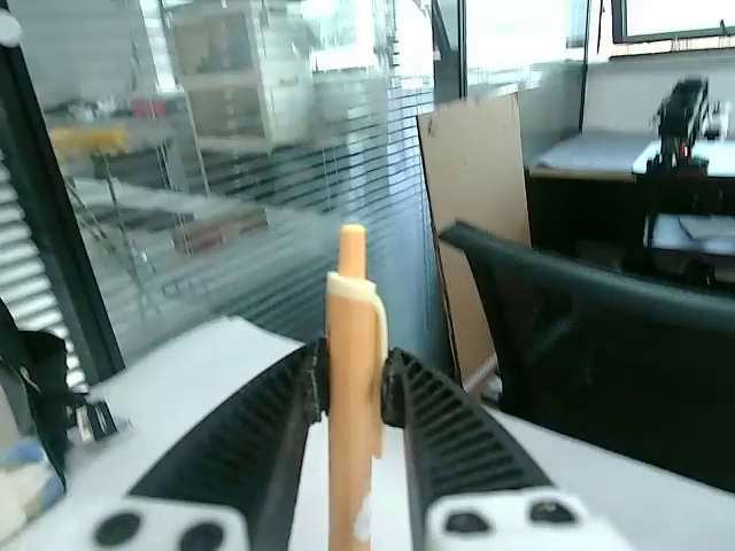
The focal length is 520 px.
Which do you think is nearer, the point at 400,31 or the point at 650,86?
the point at 400,31

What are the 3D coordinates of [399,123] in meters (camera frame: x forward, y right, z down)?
(1.094, 0.043, -0.322)

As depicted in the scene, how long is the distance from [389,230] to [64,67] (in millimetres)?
688

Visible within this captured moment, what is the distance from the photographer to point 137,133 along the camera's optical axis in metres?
0.666

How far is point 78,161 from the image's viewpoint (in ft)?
2.027

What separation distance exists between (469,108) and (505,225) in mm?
354

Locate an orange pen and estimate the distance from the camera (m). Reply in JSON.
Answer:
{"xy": [353, 333], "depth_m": 0.133}

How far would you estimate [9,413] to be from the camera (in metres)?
0.459

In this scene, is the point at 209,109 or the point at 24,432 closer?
the point at 24,432

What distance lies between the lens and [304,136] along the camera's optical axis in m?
0.900

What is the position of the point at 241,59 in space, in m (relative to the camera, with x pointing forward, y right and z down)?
(0.766, -0.202, -0.320)

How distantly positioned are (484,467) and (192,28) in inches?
29.82

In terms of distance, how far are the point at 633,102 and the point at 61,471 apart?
1950 mm

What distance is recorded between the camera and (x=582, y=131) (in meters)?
1.934

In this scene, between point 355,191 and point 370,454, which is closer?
point 370,454

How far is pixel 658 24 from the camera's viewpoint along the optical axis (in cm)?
172.8

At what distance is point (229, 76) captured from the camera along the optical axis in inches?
29.77

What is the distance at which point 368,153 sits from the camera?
1038mm
